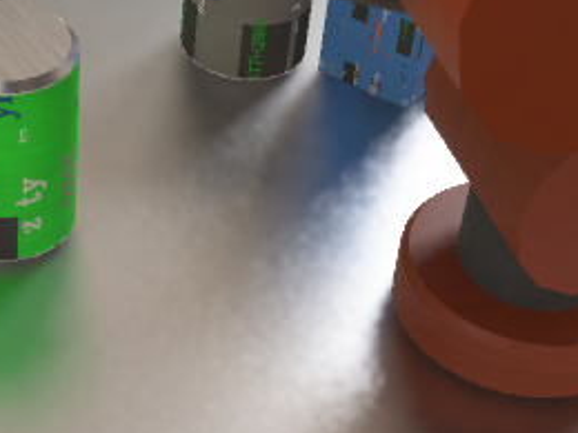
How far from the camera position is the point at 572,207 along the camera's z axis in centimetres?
72.4

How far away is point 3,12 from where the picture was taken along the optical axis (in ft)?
2.63

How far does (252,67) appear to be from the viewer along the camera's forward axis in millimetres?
958

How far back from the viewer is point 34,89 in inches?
30.08

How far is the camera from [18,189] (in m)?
0.80

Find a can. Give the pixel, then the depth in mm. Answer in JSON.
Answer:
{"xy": [1, 127], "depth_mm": 771}

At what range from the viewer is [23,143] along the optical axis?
2.560 feet
